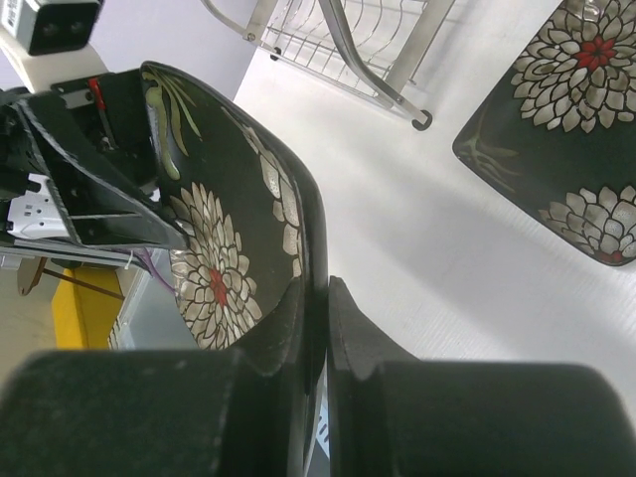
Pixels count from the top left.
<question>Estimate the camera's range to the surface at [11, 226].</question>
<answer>Along the camera's viewing axis, the surface at [11, 226] is 46.2 cm out.</answer>
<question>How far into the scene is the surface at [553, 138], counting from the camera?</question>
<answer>The surface at [553, 138] appears at a camera distance of 33.3 cm.</answer>
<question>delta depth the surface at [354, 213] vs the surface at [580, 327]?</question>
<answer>How much farther the surface at [354, 213] is than the surface at [580, 327] from the camera: 19.7 cm.</answer>
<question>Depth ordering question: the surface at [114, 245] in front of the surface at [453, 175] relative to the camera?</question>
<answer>yes</answer>
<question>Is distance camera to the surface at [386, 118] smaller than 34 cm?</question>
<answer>no</answer>
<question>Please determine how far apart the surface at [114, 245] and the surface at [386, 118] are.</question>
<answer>Straight-line distance, the surface at [114, 245] to the surface at [386, 118]: 36.5 cm.</answer>
